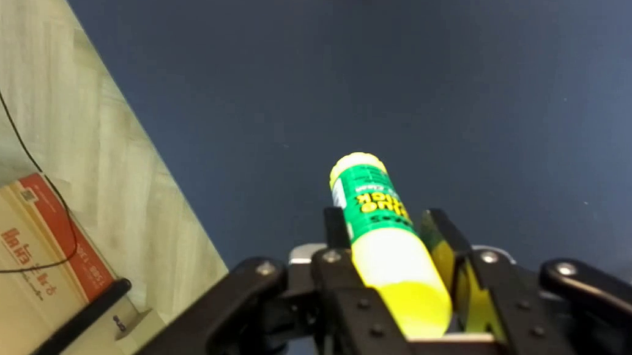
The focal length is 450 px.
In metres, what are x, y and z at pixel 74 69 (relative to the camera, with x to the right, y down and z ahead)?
(-0.690, -0.309, 1.275)

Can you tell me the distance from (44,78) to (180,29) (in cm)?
116.0

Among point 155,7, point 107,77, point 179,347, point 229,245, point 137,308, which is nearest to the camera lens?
point 179,347

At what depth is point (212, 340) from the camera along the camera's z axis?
91 millimetres

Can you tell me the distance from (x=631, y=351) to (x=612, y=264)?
31.1cm

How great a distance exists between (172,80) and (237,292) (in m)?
0.329

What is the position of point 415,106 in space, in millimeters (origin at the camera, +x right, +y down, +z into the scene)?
(79, -57, 360)

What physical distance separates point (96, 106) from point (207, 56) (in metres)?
1.068

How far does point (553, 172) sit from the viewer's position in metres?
0.353

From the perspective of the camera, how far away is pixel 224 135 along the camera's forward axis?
0.402 m

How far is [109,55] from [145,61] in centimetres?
3.5

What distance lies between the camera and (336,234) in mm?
145

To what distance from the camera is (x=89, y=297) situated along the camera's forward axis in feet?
4.389

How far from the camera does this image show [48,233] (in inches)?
52.26

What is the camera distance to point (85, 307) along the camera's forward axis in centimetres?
130.7

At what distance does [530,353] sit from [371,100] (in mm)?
299

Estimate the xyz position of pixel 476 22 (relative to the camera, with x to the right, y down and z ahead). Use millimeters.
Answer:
(117, -113, 334)

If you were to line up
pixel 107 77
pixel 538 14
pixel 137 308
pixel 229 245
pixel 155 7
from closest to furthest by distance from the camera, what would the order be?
1. pixel 538 14
2. pixel 155 7
3. pixel 229 245
4. pixel 107 77
5. pixel 137 308

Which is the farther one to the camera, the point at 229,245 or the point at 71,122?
the point at 71,122

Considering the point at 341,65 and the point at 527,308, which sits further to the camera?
the point at 341,65

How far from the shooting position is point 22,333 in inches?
44.75

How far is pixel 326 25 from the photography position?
1.167 feet

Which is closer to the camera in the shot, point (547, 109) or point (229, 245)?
point (547, 109)
